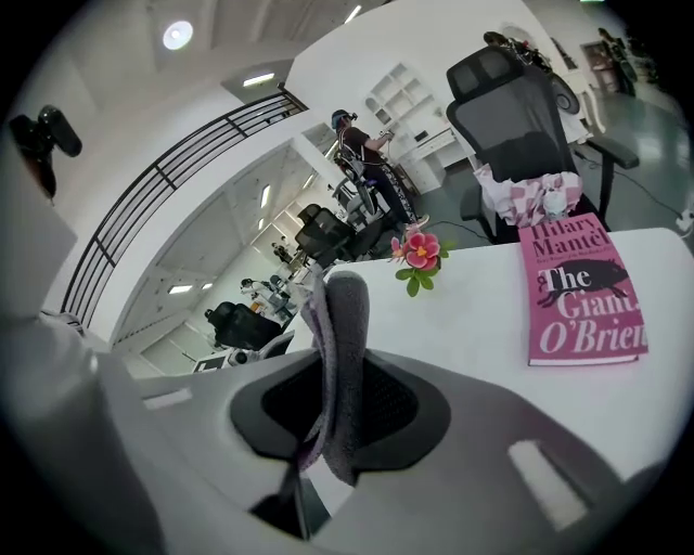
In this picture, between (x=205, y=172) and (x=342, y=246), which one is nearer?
(x=342, y=246)

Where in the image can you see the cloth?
[331,359]

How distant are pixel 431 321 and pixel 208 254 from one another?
5167 mm

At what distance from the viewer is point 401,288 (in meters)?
0.408

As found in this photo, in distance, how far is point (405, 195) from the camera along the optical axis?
1.776 m

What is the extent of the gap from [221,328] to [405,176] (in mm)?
3269

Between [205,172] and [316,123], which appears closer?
[205,172]

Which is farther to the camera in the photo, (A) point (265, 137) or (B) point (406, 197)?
(A) point (265, 137)

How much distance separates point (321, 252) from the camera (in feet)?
8.480

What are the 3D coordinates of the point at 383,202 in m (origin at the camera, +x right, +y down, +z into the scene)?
(0.591, -1.044, 2.381)

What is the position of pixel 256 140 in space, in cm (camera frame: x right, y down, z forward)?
(-153.1, -224.9, 219.3)

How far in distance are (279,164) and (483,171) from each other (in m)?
4.377

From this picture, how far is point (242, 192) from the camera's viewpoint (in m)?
3.144

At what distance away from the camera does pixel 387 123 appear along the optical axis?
2150mm

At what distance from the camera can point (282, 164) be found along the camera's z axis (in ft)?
12.134

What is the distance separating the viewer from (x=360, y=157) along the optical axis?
1.596 metres

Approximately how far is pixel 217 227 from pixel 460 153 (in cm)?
509.4

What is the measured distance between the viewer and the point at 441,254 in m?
0.250
